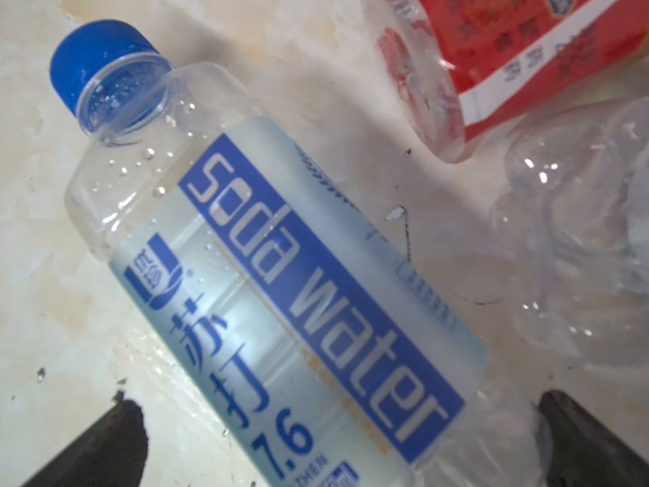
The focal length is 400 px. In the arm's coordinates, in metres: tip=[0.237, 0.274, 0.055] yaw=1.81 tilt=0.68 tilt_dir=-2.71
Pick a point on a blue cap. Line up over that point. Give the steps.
Blue cap: pixel (107, 40)
Spot straight below the gripper: (335, 416)
Gap right in the picture ≈ -0.070 m
Gap up in the picture ≈ 0.095 m
Picture right, in the arm's axes = (cos(yaw), sin(yaw)) = (cos(1.81), sin(1.81)) = (-0.237, 0.972)
Picture up, in the arm's axes = (-sin(yaw), cos(yaw)) = (-0.972, -0.237)
Move = gap right × picture right + gap up × picture up = -0.070 × (-0.237, 0.972) + 0.095 × (-0.972, -0.237) = (-0.076, -0.091) m
Goal = tip + move = (0.237, 0.274) + (-0.076, -0.091) = (0.161, 0.183) m
Length of the move = √((-0.076)² + (-0.091)²) = 0.119 m
Lined up before moving (within 0.02 m)? 0.119 ≥ 0.02, so no
